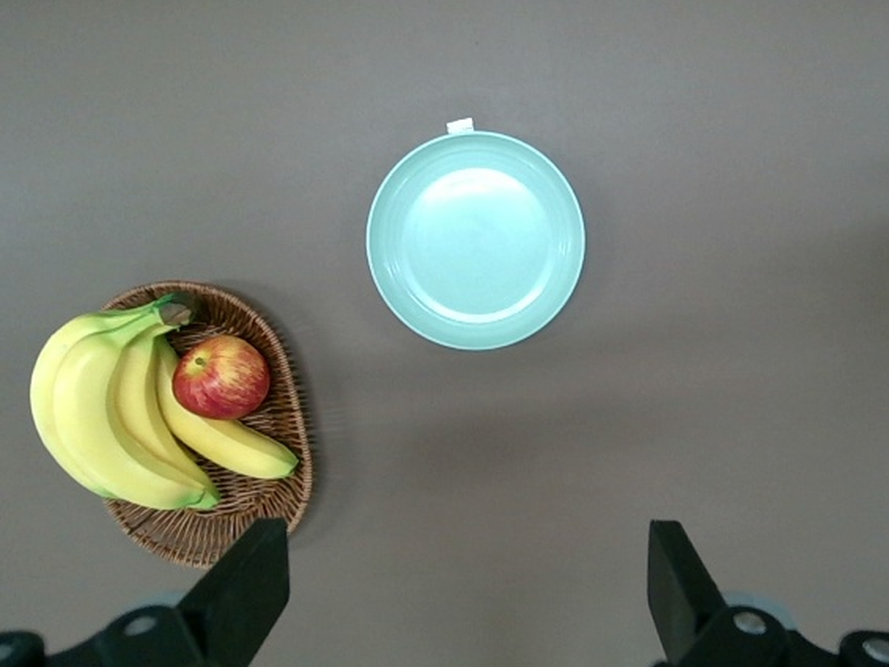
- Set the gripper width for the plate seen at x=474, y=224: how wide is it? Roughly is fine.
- 196 millimeters.
